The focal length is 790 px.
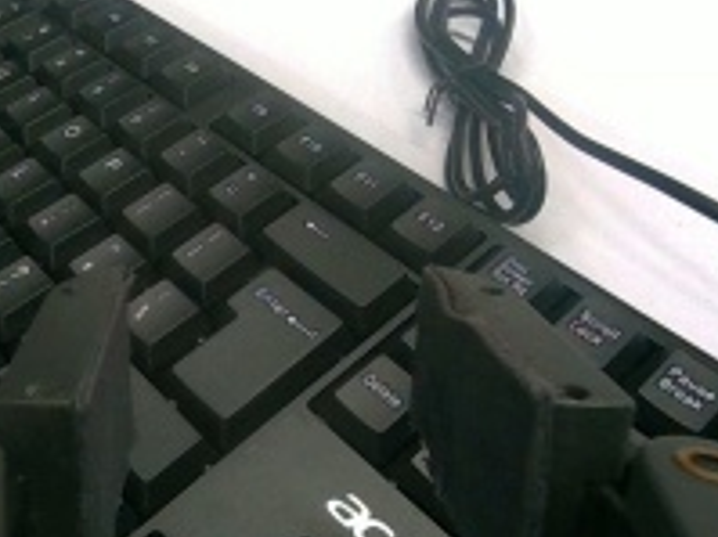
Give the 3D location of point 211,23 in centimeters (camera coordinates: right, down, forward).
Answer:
(-5.3, -8.7, 27.5)

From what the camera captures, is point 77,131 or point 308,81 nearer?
point 77,131

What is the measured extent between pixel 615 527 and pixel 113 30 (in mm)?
205

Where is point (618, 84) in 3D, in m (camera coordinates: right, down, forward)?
(0.078, -0.057, 0.264)

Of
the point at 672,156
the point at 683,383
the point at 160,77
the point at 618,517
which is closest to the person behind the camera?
the point at 618,517

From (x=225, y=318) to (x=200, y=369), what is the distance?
1.5cm

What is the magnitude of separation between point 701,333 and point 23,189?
164 millimetres

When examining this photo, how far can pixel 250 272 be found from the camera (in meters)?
0.174

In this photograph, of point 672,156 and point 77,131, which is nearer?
point 77,131

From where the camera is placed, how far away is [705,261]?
0.702ft

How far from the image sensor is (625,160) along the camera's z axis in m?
0.176

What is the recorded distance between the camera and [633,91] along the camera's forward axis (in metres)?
0.261

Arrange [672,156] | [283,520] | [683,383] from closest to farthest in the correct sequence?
[283,520] < [683,383] < [672,156]

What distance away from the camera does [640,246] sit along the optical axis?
215 millimetres

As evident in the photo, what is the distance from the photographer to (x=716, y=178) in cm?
23.6

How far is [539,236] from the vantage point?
0.215m

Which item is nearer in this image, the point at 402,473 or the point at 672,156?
the point at 402,473

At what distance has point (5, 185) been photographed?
18.4 cm

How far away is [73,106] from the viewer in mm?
212

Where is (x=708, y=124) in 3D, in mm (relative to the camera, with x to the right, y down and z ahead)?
(99, -42, 252)

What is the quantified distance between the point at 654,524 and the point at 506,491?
0.016 m
